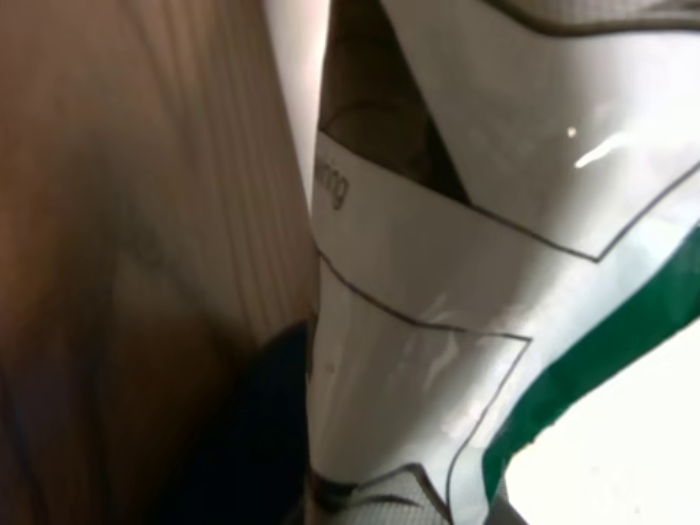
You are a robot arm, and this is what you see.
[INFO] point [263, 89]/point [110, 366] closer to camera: Point [110, 366]
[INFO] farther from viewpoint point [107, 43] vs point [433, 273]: Point [107, 43]
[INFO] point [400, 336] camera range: 2.7 inches
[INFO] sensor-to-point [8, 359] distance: 5.0 inches
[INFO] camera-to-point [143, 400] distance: 6.3 inches
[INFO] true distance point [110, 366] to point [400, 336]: 4.6 inches
